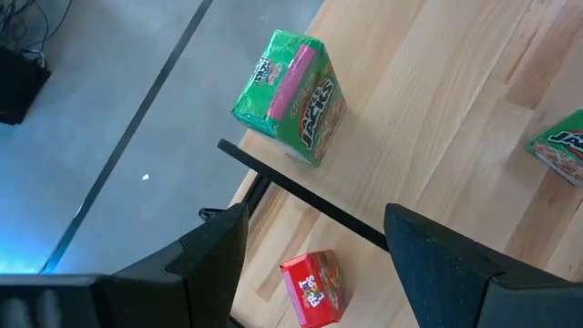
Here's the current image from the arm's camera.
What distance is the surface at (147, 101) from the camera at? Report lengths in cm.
176.4 cm.
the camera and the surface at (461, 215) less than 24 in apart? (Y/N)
Y.
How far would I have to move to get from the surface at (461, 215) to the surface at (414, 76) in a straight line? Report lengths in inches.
8.1 in.
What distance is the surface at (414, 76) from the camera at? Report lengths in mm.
294 mm.
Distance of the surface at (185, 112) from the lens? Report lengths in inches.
65.2 in.
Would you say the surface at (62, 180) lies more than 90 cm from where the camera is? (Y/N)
Y.
